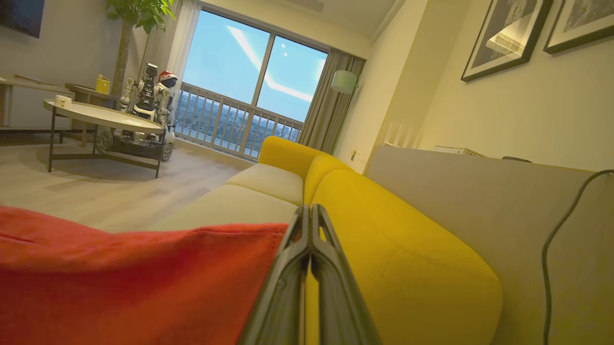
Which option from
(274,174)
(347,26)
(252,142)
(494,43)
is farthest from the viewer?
(252,142)

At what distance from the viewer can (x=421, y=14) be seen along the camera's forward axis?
1.55 metres

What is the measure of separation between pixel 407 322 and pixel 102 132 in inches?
117.70

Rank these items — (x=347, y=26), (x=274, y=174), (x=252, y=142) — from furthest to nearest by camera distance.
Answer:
(x=252, y=142), (x=347, y=26), (x=274, y=174)

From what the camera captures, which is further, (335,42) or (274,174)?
(335,42)

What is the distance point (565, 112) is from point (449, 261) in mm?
748

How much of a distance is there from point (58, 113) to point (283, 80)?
2.83 meters

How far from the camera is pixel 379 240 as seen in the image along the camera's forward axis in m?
0.49

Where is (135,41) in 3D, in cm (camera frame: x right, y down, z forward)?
(-214.4, -187.8, 286.1)

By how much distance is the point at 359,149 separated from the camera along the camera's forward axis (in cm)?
207.5

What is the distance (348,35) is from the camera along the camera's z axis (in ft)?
11.07

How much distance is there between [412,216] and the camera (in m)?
0.56

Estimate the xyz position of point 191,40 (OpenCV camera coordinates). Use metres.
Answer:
(-1.745, -2.284, 3.510)

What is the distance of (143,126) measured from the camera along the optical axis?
1836mm

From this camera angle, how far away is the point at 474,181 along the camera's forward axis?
662 mm

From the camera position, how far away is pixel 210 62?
11.940 ft

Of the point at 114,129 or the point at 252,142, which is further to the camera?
the point at 252,142

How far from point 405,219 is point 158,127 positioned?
7.103ft

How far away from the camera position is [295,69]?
367.1 cm

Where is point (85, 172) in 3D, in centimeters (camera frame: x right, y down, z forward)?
(-169.4, -14.7, 175.3)

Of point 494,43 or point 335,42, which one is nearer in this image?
point 494,43

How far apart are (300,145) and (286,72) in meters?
1.63

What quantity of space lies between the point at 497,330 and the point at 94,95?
10.763ft
